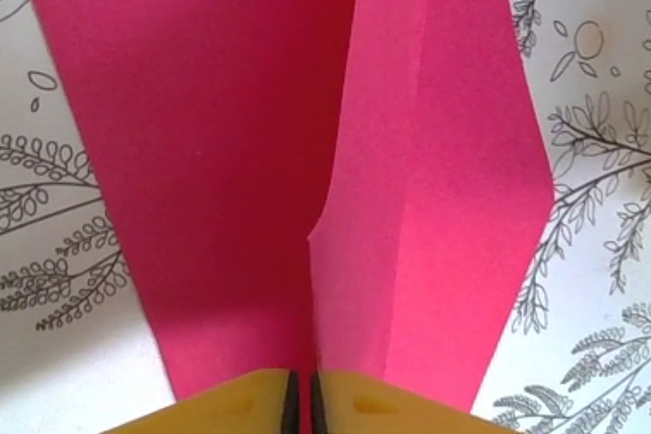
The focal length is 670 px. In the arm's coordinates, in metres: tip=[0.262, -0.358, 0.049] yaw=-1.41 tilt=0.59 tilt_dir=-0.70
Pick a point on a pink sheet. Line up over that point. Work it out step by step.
Pink sheet: pixel (236, 83)
Where the gripper would land: (226, 329)
Gap right in the picture: about 0.003 m
Gap up in the picture: about 0.044 m
Picture right, in the arm's axes = (cos(yaw), sin(yaw)) = (cos(-1.41), sin(-1.41)) = (0.160, -0.987)
Picture up, in the arm's axes = (-sin(yaw), cos(yaw)) = (0.987, 0.160)
Move = gap right * picture right + gap up * picture up = 0.003 * (0.160, -0.987) + 0.044 * (0.987, 0.160) = (0.044, 0.004) m
New position = tip + move = (0.262, -0.358) + (0.044, 0.004) = (0.306, -0.354) m
Distance to move = sqrt(0.044^2 + 0.004^2) = 0.044 m
Lined up before the move (within 0.02 m)? 0.044 >= 0.02, so no
